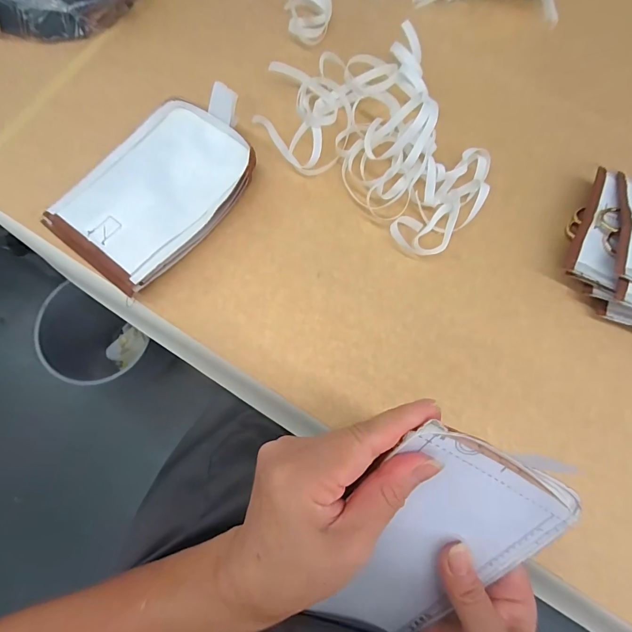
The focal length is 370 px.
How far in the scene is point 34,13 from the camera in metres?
0.397

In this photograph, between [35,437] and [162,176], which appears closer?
[162,176]

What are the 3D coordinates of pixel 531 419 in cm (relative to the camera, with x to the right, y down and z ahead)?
(20.0, 9.6, 34.2)

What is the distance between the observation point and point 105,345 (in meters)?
1.019

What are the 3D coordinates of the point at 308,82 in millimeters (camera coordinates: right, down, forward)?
(-8, -250, 394)

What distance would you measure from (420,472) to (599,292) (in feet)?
0.927

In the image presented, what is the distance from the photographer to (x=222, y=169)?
1.206 feet

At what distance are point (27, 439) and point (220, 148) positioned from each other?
2.086 m

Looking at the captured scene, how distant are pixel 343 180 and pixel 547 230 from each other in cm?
22.1

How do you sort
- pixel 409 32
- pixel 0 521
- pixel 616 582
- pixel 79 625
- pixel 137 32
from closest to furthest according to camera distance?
1. pixel 79 625
2. pixel 616 582
3. pixel 409 32
4. pixel 137 32
5. pixel 0 521

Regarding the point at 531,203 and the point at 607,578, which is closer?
the point at 607,578

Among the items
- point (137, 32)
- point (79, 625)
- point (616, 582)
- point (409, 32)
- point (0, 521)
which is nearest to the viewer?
point (79, 625)

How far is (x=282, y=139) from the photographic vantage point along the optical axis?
40.3 cm

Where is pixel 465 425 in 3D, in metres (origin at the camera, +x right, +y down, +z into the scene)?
(0.135, 0.099, 0.335)

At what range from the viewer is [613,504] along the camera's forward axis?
0.322 metres

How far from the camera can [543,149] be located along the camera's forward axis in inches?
15.64

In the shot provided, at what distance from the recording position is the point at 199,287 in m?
0.361

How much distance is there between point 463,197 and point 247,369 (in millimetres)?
287

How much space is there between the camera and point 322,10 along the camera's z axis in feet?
1.378

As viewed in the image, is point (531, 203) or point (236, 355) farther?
point (531, 203)

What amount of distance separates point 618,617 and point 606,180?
0.388 m

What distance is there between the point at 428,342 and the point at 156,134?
0.346 m

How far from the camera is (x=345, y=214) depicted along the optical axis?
386mm
